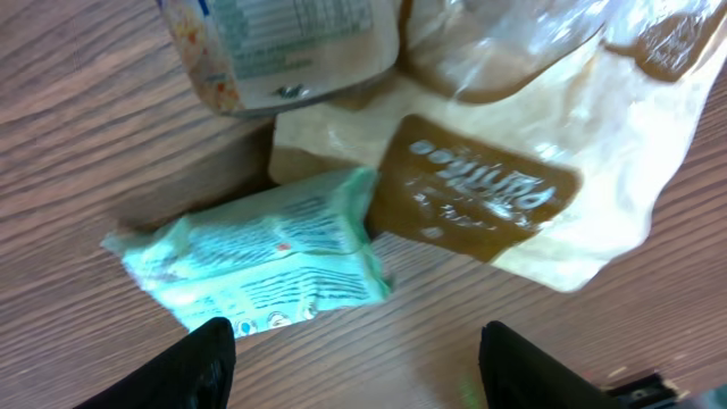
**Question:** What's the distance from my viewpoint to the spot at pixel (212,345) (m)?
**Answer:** The spot at pixel (212,345) sits about 0.080 m away.

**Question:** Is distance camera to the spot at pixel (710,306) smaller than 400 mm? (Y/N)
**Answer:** Y

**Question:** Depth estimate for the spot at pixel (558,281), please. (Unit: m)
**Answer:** Roughly 0.163 m from the viewpoint.

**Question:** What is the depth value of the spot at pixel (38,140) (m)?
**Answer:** About 0.152 m.

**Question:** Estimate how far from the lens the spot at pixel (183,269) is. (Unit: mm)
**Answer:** Depth: 153 mm.

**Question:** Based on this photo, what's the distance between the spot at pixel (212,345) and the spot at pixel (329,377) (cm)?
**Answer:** ~19.0 cm

